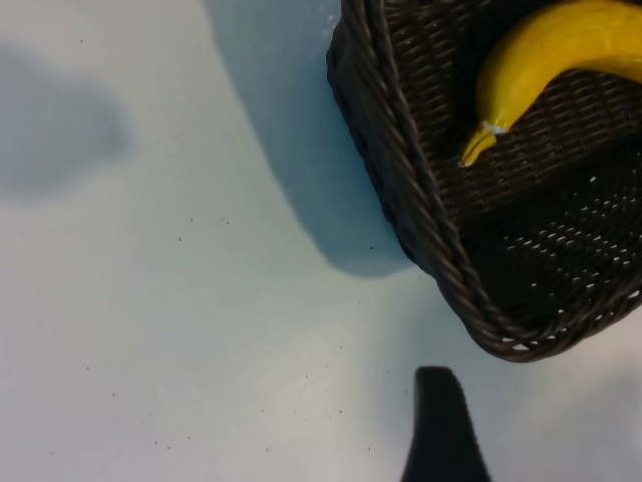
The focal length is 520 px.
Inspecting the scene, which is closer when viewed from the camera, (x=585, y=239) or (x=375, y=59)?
(x=375, y=59)

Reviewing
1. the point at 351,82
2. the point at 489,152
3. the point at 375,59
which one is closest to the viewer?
the point at 375,59

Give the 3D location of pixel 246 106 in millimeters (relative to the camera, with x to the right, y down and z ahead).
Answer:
(-39, -57, 247)

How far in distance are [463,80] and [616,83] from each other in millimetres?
105

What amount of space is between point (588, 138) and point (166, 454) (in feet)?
0.94

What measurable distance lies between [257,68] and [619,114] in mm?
221

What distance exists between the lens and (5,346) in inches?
8.44

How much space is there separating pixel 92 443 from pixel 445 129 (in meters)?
0.23

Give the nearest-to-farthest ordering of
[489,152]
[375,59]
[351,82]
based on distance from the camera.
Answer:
[375,59] < [351,82] < [489,152]

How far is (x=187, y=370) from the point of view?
0.24m

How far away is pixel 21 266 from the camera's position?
215 millimetres

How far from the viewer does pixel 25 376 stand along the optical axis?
0.22 meters

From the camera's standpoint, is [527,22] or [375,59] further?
[527,22]

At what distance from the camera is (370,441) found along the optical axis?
11.11 inches

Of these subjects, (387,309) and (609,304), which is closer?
(609,304)

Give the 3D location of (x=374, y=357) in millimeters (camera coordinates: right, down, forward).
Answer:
(25, 70, 281)

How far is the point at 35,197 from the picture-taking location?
21.6 cm

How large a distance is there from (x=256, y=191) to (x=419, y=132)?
93mm

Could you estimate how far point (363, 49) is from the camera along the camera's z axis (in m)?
0.19

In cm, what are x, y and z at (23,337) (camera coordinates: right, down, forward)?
(-12.6, 4.6, 21.7)

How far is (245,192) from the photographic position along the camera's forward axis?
0.817ft

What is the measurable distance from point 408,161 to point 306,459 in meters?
0.17

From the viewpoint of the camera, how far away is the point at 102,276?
0.746 feet
